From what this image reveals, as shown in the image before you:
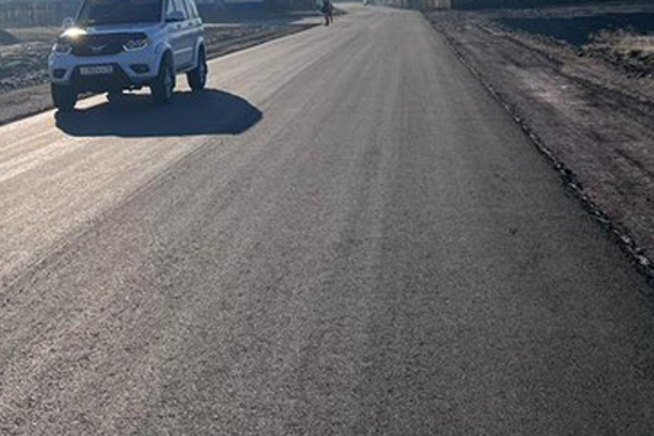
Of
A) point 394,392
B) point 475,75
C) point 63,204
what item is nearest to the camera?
point 394,392

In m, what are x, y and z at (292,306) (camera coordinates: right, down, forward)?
(-0.22, 0.55, 7.30)

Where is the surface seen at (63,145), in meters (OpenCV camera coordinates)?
(-3.52, -0.97, 15.66)

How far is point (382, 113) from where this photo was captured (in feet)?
62.0

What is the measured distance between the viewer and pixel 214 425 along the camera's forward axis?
5296 millimetres

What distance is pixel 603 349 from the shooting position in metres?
6.41

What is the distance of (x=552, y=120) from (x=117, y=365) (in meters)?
12.8

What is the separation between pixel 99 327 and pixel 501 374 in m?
2.41

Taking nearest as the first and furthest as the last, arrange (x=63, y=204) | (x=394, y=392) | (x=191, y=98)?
(x=394, y=392), (x=63, y=204), (x=191, y=98)

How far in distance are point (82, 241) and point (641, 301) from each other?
171 inches

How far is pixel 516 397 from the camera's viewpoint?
5627 mm

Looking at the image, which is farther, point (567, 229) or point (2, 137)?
point (2, 137)

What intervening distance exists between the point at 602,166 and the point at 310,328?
7.26m

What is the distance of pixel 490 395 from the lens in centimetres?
565

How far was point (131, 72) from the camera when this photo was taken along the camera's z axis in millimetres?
20653

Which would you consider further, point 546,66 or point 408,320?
point 546,66

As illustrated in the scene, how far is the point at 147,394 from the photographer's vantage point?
5.72 m

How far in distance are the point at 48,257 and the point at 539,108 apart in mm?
12483

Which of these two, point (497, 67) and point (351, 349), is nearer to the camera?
point (351, 349)

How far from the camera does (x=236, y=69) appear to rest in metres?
32.2

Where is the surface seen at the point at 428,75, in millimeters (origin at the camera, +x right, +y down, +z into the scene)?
(2379, -3330, 27303)

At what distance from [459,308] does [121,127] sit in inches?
449

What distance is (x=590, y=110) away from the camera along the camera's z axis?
63.8 feet
